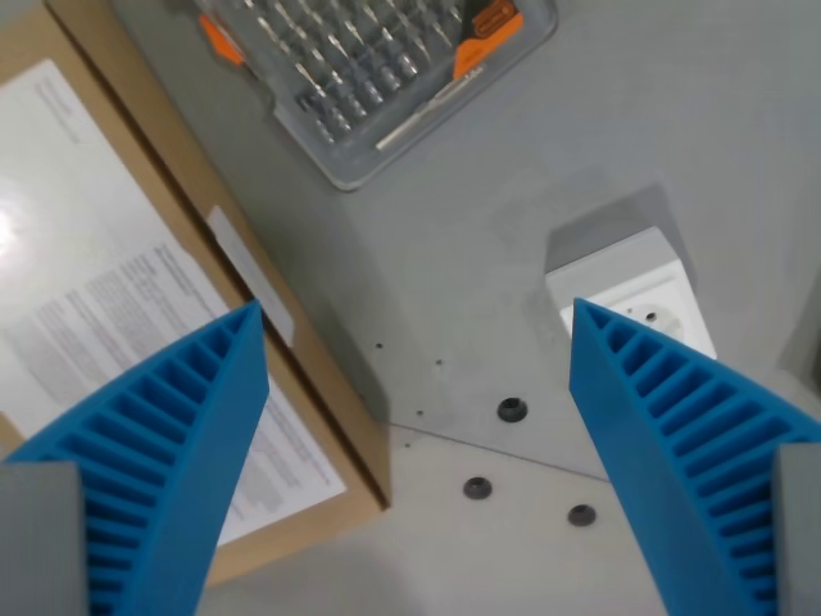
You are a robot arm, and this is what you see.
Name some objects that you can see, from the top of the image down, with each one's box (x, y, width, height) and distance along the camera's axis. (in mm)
1. drill bit set case: [199, 0, 359, 190], 362 mm
2. cardboard box: [0, 0, 390, 583], 350 mm
3. white power outlet: [545, 227, 171, 131], 375 mm

